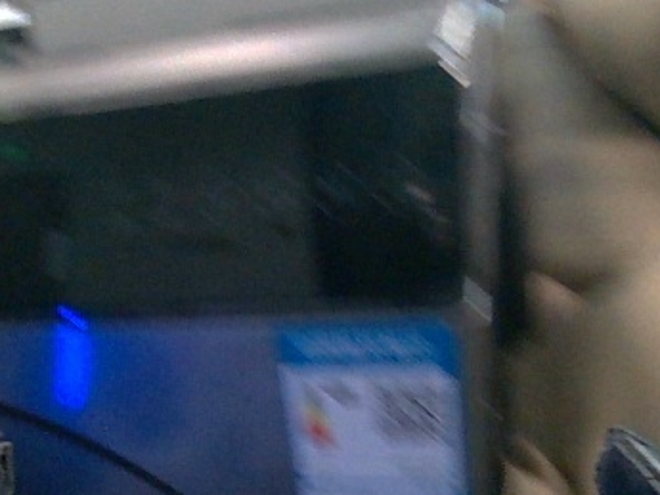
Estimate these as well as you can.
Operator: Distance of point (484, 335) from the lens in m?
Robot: 0.286
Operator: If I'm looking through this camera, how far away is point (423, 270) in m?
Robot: 0.275
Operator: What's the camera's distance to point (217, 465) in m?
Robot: 0.318
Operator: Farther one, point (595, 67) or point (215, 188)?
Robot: point (595, 67)
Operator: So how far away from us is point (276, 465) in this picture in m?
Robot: 0.310
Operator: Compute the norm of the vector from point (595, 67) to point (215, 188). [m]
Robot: 0.692
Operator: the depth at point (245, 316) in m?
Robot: 0.294
